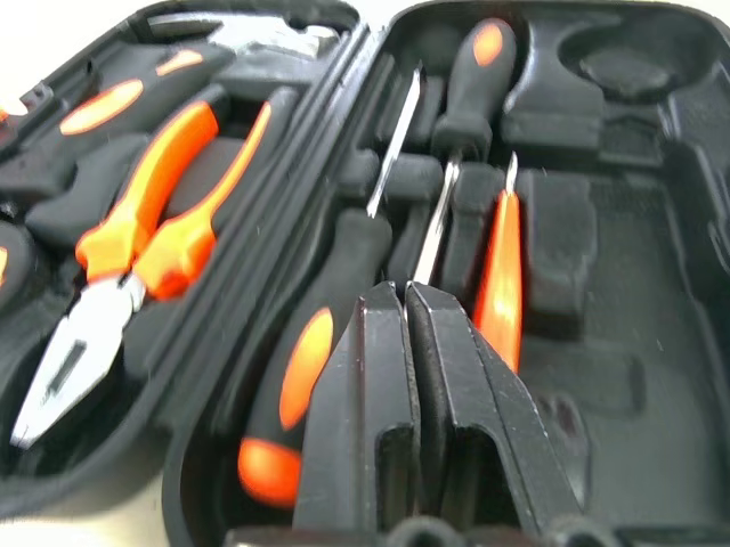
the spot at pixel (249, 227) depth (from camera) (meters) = 0.13
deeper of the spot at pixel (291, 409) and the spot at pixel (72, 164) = spot at pixel (72, 164)
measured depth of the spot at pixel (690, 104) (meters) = 0.16
